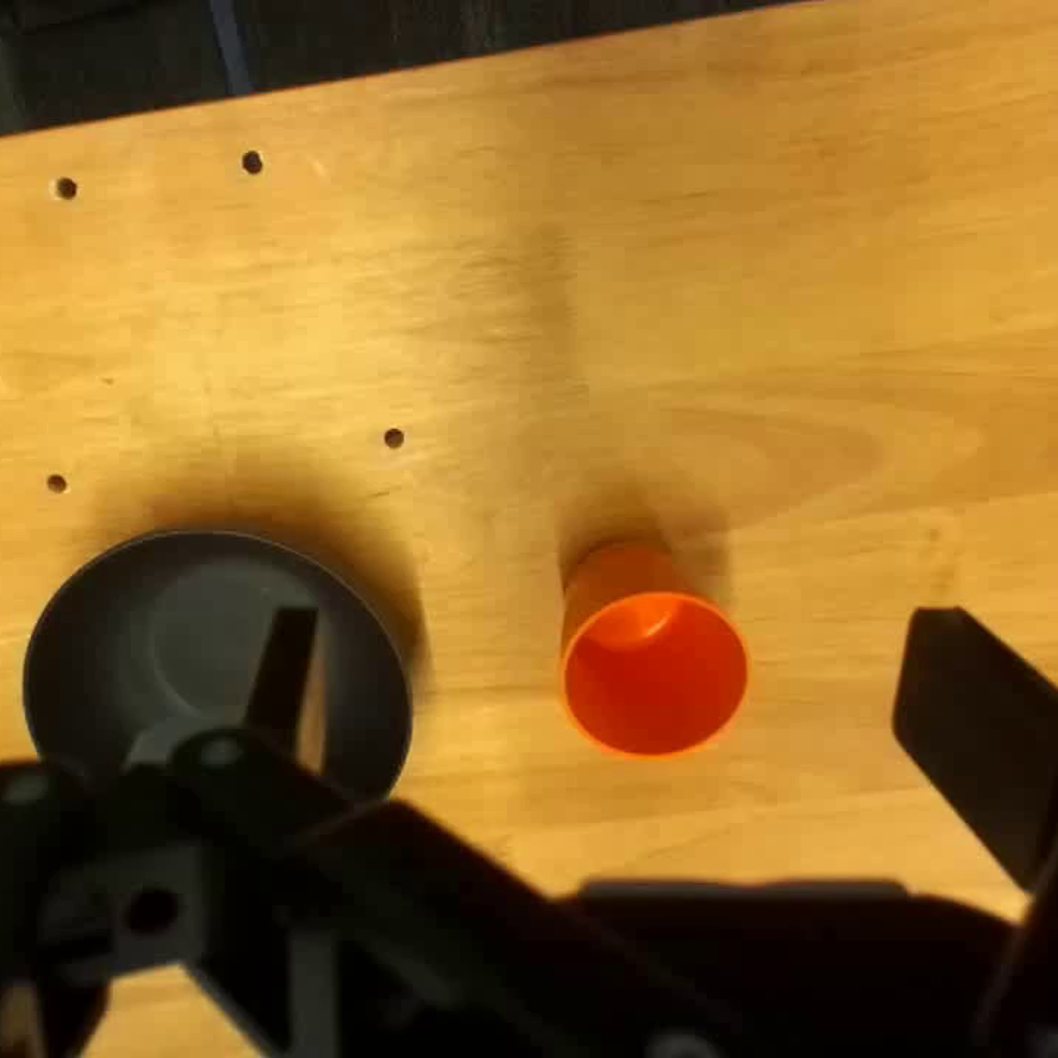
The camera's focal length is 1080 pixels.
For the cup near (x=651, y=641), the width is 9.2 cm.
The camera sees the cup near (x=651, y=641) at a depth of 51.9 cm.
